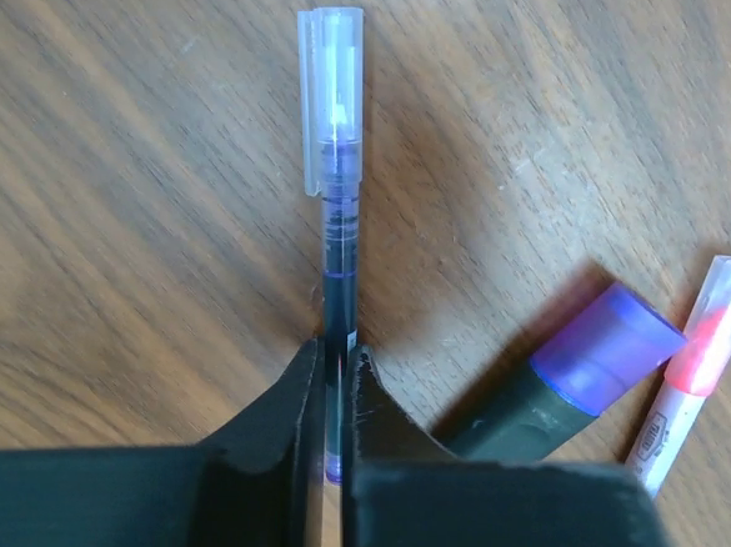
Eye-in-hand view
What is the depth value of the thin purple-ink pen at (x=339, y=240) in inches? 5.1 inches
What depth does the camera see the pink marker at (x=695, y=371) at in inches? 5.3 inches
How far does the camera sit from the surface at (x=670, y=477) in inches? 6.3 inches
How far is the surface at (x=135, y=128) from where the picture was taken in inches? 5.1 inches
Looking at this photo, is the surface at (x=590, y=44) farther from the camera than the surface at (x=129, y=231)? no
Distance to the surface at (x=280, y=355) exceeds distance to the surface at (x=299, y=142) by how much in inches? 1.0 inches
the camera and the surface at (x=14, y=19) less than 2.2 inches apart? no
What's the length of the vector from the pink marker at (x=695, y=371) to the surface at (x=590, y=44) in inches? 3.6 inches
